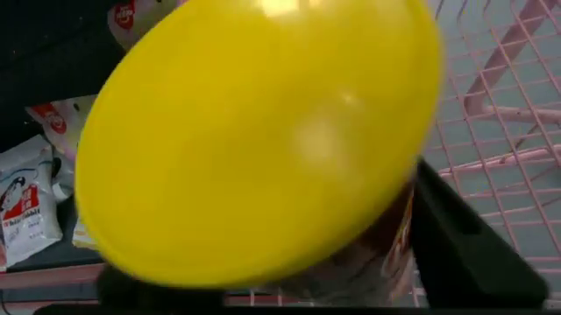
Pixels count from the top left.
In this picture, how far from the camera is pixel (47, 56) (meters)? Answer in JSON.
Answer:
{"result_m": 0.443}
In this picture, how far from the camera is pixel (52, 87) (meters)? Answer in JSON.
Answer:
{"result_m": 0.505}
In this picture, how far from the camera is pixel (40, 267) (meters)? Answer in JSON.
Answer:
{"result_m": 0.495}
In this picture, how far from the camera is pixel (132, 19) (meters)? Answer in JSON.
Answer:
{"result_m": 0.343}
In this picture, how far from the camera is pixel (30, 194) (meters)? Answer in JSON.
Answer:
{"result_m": 0.503}
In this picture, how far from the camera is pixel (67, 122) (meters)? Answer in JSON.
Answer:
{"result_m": 0.306}
